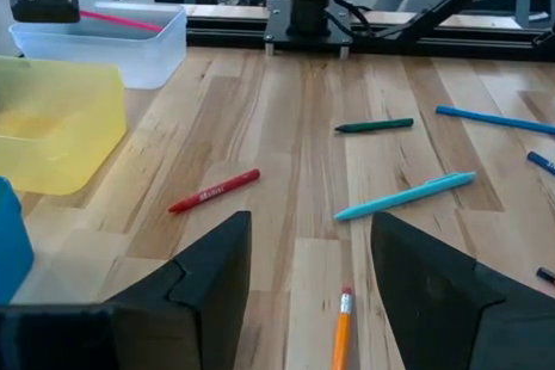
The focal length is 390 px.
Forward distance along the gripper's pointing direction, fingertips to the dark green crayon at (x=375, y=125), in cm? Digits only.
30.7
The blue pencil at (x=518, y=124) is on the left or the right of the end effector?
right
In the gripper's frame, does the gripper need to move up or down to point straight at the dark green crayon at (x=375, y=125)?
down
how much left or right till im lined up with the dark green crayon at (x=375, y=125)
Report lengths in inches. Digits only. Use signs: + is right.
3.4
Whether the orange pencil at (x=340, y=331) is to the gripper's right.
Yes.
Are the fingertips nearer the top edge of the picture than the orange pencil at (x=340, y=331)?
Yes.
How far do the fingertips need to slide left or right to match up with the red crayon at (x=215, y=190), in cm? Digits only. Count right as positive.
-7.0
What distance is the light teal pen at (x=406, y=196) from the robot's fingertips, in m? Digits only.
0.242
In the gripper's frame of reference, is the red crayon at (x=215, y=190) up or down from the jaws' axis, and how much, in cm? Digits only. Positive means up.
-8.1
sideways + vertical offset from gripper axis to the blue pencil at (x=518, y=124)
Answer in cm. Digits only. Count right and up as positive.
24.7, -4.7
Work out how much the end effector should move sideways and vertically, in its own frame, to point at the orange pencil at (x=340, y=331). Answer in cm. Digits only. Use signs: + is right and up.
2.6, -12.6
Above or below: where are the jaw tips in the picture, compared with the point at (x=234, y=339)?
Above.
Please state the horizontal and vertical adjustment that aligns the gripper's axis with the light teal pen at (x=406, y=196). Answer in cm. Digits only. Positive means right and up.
9.5, -8.3
